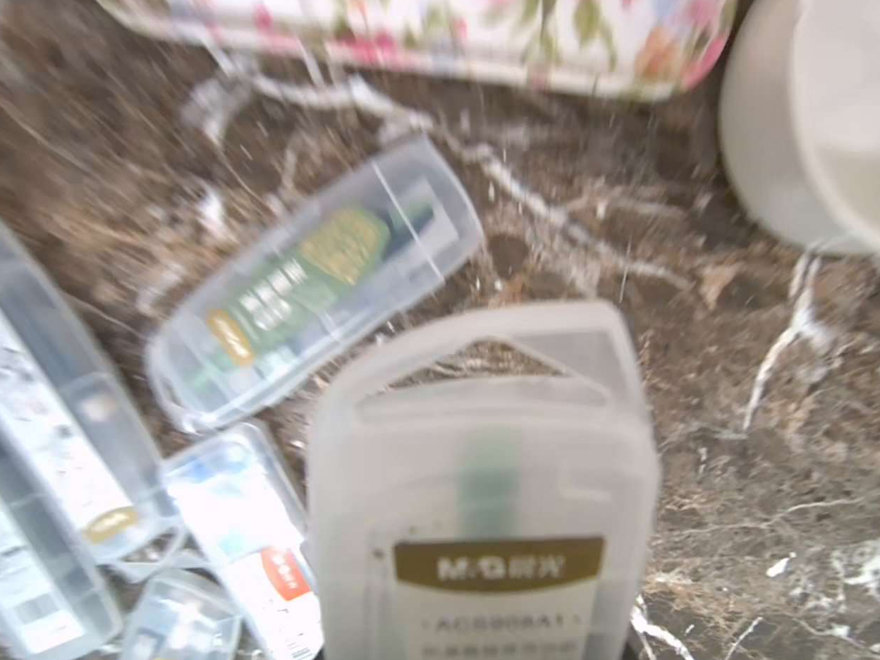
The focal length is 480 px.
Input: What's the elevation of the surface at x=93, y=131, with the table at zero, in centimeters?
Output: 0.0cm
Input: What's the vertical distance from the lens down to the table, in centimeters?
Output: 19.5cm
